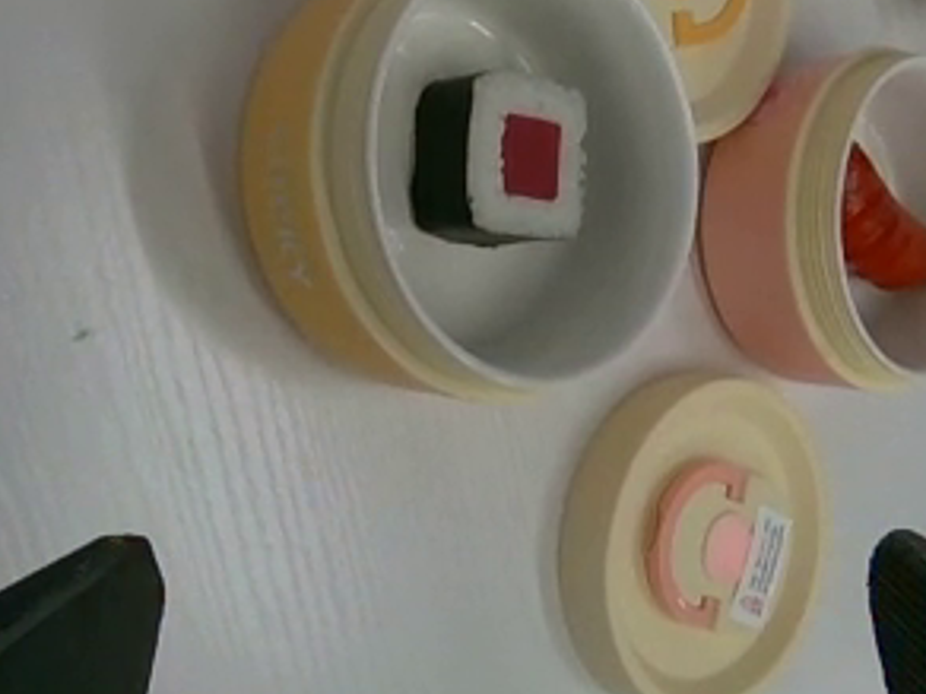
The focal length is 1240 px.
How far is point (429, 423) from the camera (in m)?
0.351
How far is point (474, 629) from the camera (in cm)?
36.7
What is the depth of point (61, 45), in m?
0.275
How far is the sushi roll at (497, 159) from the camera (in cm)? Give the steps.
Physical size: about 4.3 cm
Edges: (494, 246), (500, 75)
Apparent size = sqrt((500 - 494)^2 + (246 - 75)^2) = 171 px
Depth = focal length * physical size / apparent size = 1240 * 4.3 / 171 = 31.2 cm
